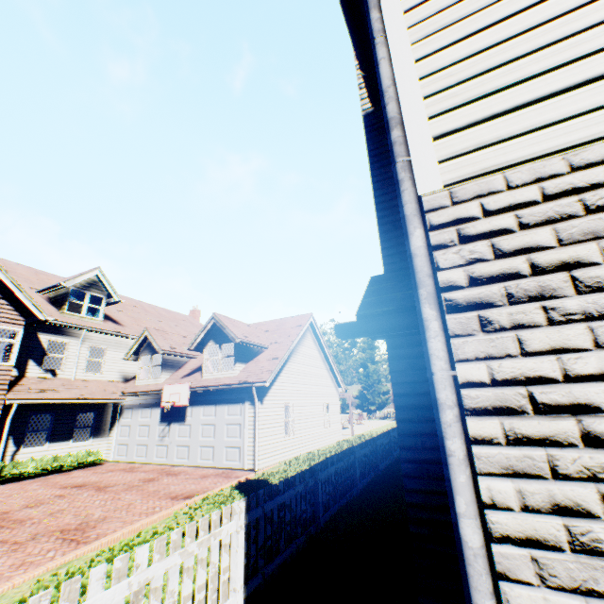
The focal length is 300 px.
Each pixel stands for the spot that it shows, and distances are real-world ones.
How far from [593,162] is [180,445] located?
1669cm

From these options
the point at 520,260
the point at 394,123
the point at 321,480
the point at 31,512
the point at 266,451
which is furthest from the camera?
the point at 266,451

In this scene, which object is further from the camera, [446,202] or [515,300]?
[446,202]

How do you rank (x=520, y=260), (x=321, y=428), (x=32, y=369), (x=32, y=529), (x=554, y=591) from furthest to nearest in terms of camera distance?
1. (x=321, y=428)
2. (x=32, y=369)
3. (x=32, y=529)
4. (x=520, y=260)
5. (x=554, y=591)

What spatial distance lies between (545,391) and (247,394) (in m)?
13.3

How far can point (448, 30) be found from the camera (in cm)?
195

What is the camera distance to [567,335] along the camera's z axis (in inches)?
49.6

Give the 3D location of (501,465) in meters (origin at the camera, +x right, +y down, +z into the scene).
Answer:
(0.82, 0.67, 1.24)

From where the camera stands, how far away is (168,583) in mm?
3070

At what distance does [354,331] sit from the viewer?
280 cm

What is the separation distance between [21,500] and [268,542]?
10.6 metres

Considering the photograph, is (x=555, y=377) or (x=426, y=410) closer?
(x=555, y=377)

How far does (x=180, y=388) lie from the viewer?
48.4ft

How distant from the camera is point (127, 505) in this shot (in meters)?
8.88

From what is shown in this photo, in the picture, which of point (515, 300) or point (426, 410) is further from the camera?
point (426, 410)

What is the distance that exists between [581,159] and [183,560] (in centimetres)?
463

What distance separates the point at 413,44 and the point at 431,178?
1098 millimetres

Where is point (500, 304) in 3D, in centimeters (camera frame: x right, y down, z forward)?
(92, 1, 140)

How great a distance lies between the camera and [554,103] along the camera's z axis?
154 cm

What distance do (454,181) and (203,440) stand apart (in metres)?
15.2

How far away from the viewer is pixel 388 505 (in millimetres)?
7184

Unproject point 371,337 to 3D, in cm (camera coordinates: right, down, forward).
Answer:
(69, 35, 299)

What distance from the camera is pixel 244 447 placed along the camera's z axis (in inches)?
507
